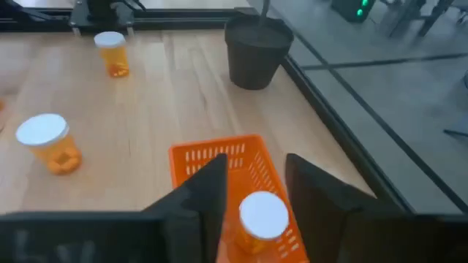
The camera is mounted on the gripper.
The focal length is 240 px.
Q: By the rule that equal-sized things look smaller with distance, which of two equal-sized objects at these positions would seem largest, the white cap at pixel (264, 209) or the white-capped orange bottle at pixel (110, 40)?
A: the white cap
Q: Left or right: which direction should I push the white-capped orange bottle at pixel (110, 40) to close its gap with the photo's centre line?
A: right
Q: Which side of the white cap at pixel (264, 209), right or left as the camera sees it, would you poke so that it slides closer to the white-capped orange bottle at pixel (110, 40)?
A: right
